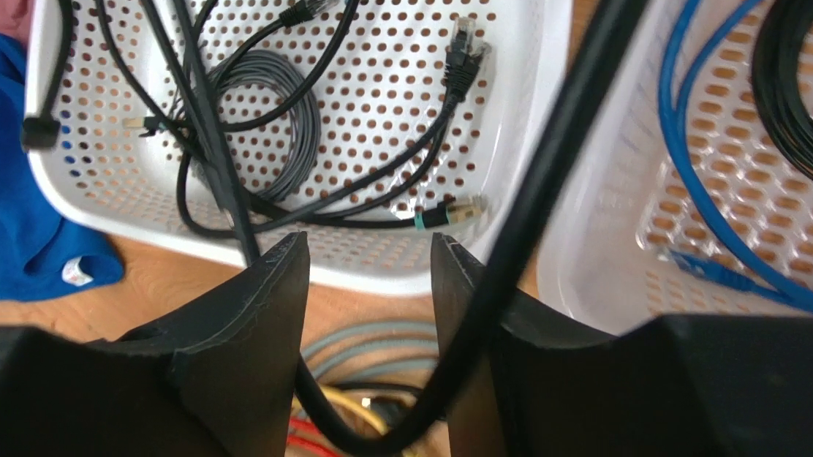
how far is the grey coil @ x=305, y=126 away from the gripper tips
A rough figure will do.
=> The gap is 20 centimeters.
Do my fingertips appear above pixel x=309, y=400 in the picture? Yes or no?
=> Yes.
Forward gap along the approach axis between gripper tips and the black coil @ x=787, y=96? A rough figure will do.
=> About 10 centimeters, forward only.
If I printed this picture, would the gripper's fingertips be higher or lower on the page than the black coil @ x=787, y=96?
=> In the picture, the gripper's fingertips appear lower than the black coil @ x=787, y=96.
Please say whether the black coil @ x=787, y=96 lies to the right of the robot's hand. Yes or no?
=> Yes.
